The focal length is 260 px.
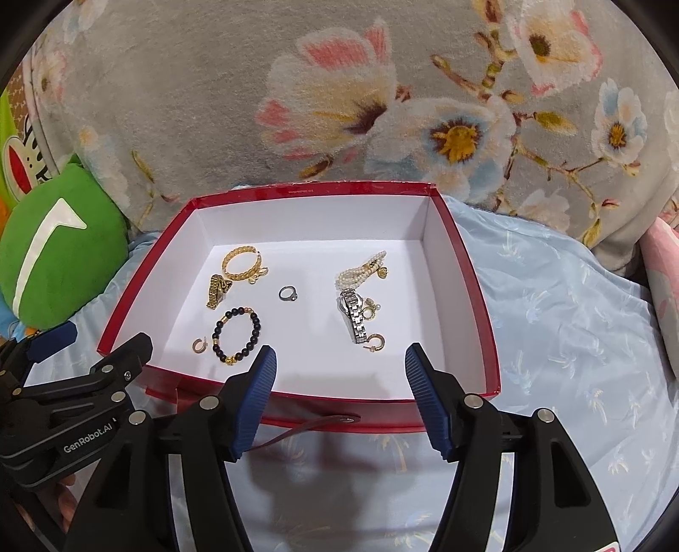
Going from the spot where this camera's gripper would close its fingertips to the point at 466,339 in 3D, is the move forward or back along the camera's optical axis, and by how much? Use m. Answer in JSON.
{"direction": "forward", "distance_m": 0.067}

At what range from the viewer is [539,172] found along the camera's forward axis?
0.291 meters

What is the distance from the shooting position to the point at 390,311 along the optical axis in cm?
28.0

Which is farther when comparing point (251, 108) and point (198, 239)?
point (198, 239)

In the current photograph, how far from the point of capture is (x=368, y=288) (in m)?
0.302

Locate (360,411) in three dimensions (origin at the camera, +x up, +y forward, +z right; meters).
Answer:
(-0.079, 0.152, 0.012)

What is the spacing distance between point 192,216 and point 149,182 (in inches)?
5.63

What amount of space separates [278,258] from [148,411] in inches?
9.99

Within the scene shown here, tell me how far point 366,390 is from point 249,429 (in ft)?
0.546

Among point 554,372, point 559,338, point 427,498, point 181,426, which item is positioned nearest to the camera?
point 181,426

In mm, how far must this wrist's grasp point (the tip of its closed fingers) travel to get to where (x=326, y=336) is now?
138

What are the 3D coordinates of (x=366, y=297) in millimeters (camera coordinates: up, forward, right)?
(-13, 294, 28)

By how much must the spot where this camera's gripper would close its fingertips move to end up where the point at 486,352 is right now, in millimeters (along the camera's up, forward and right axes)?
(-9, 26, 98)

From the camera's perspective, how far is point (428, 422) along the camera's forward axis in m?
0.080

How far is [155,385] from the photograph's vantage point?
0.187m

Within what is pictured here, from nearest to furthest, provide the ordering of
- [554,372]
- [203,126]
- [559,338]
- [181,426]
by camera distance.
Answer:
[181,426] < [554,372] < [559,338] < [203,126]

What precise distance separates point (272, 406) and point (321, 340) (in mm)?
106

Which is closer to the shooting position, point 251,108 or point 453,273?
point 453,273

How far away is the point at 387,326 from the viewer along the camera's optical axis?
26.8cm

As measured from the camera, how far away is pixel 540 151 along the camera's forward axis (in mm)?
263

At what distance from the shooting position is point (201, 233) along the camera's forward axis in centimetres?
34.0

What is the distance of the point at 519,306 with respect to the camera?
28.0 cm

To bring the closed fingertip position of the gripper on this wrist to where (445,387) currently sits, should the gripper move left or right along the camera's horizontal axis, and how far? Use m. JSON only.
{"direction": "right", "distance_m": 0.035}

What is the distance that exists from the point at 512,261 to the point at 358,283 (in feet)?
0.713

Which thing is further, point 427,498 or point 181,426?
point 427,498

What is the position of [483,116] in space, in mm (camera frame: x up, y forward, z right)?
(212, 246, 179)

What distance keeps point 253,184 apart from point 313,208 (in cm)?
12.5
